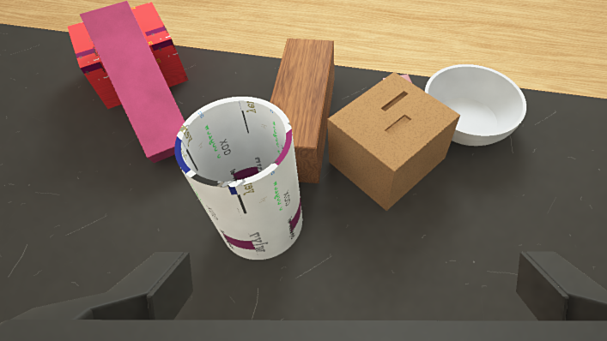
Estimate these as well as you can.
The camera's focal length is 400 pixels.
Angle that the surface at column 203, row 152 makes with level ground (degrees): 89
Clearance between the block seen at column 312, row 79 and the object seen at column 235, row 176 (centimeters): 0.9
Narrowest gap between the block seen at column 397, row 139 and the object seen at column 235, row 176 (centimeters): 6.3
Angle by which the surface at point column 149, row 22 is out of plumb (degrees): 90
